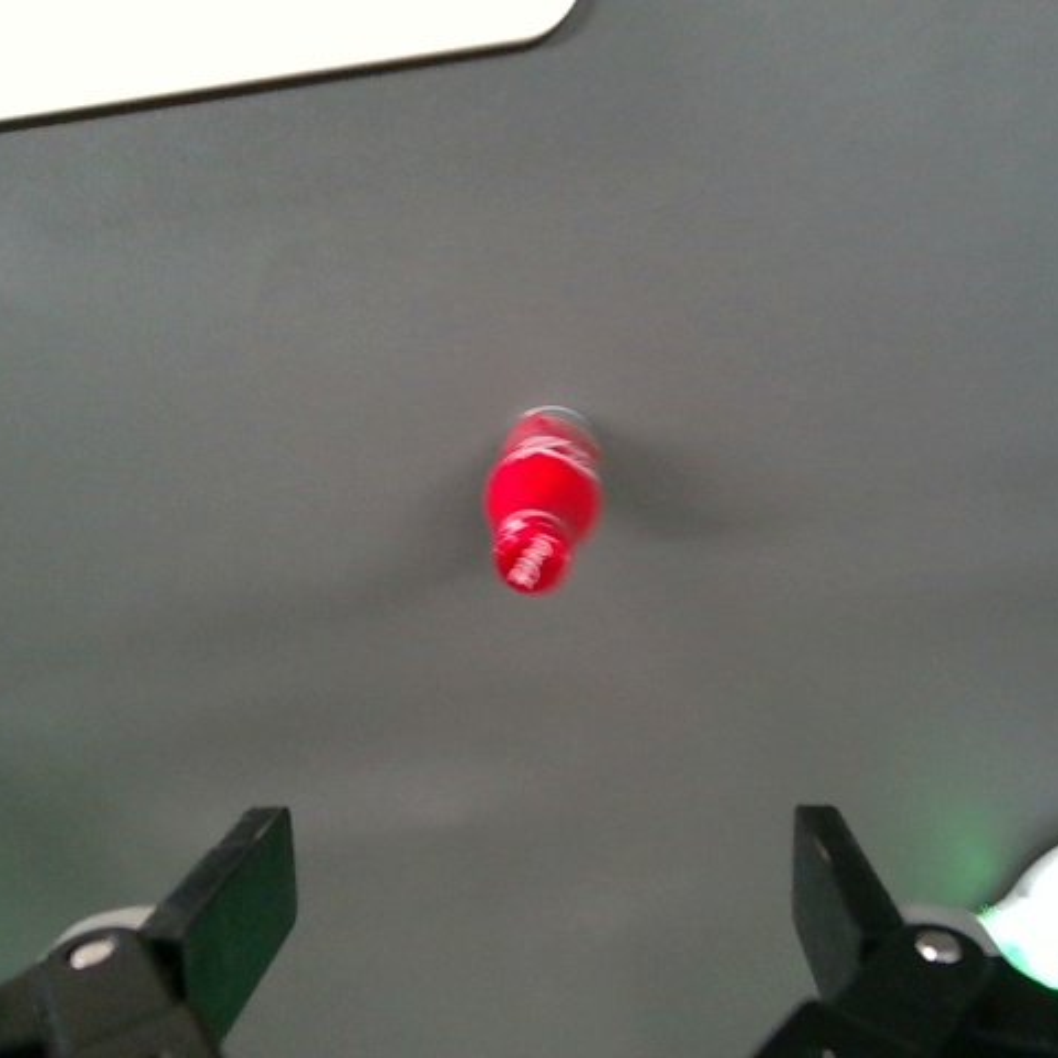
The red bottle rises 6.9 inches from the tabletop.
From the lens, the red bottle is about 14.6 inches away.
